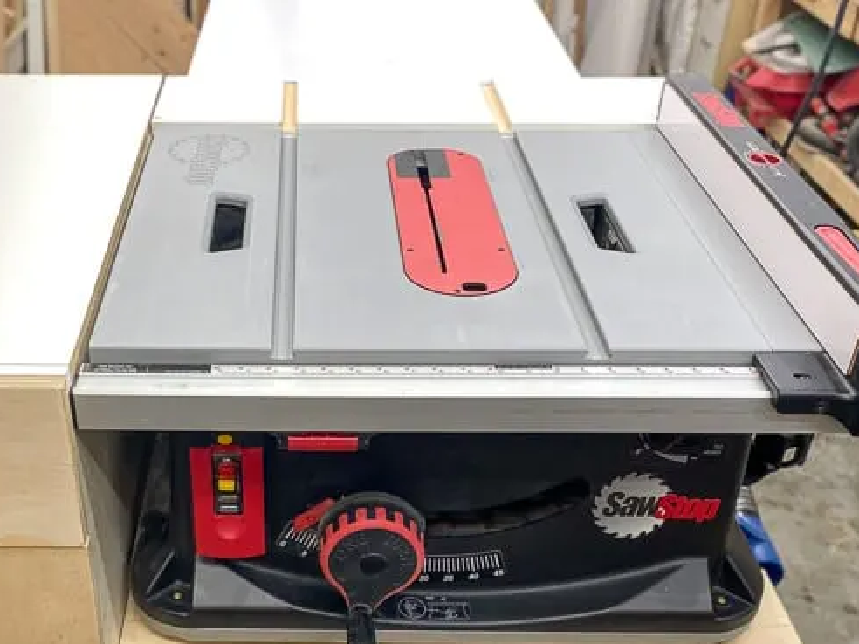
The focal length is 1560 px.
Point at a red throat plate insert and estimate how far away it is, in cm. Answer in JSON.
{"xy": [449, 224], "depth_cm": 141.7}
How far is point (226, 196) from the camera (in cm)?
147.6
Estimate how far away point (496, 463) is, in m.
1.383
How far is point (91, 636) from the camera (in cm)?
137.8
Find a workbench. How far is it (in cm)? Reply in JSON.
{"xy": [30, 643], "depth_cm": 138.2}
